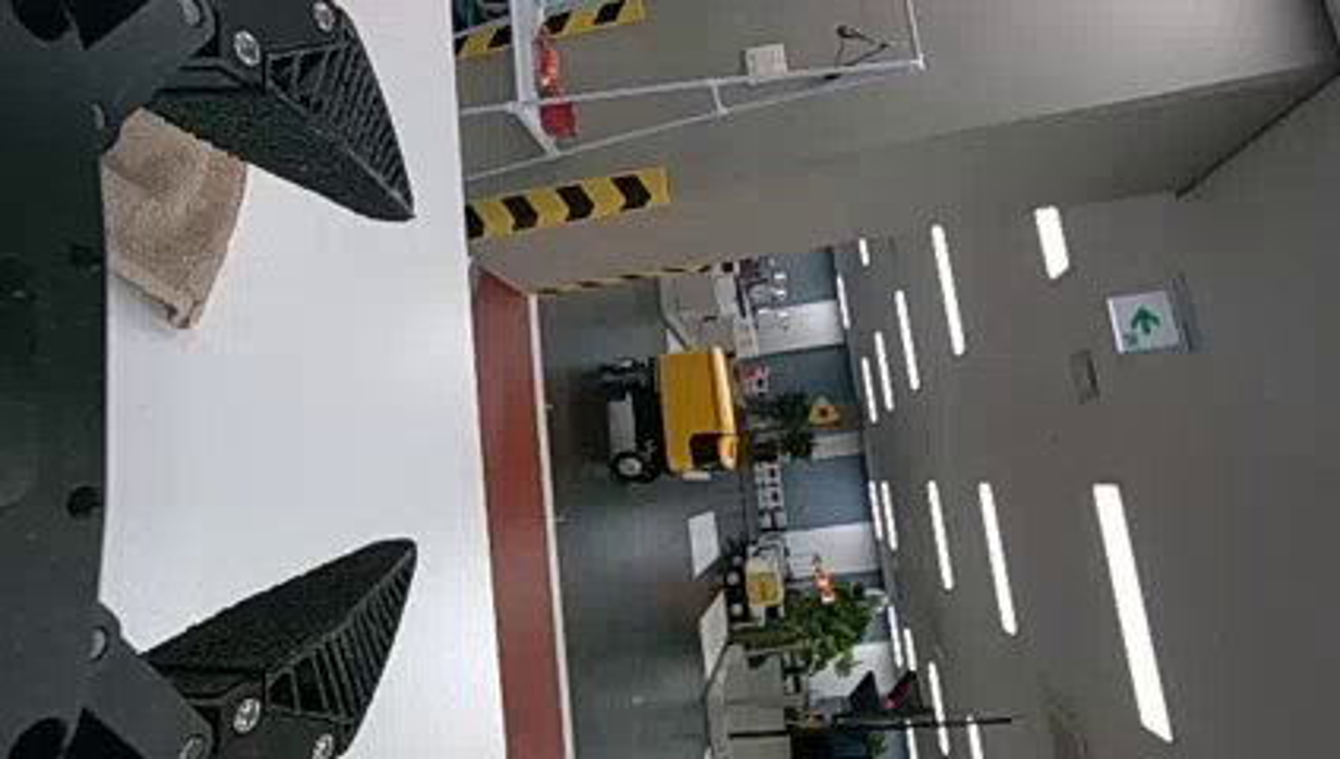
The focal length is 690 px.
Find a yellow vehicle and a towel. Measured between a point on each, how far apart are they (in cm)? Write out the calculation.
Yellow vehicle: pixel (671, 390), depth ≈ 415.1 cm
Towel: pixel (175, 181), depth ≈ 30.5 cm
Offset across the image ≈ 24.4 cm
Depth offset = 415.1 - 30.5 = 384.6 cm
Total distance = √(offset across the image² + depth offset²) = √(24.4² + 384.6²) = 385.4 cm
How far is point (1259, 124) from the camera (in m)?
2.13
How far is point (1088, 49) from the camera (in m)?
1.98
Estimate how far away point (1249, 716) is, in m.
2.64
